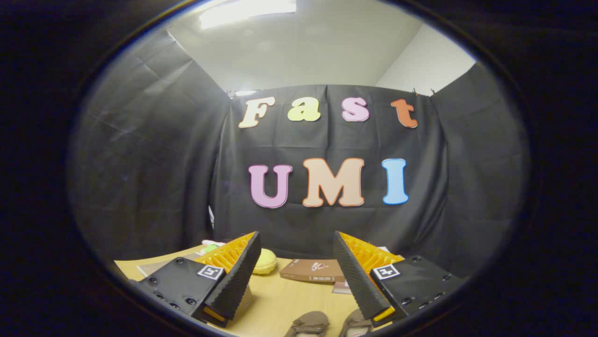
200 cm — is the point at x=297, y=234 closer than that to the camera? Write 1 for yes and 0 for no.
1
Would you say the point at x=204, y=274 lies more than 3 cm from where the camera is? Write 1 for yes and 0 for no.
1
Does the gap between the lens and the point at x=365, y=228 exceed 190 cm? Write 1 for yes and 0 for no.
0
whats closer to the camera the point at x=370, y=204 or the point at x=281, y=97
The point at x=370, y=204.
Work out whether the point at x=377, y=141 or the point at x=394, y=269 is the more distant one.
The point at x=377, y=141.
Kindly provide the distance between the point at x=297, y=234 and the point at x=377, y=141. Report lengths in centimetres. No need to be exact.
Roughly 84 cm.
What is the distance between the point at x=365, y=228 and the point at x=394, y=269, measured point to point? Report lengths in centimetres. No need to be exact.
Roughly 87 cm.
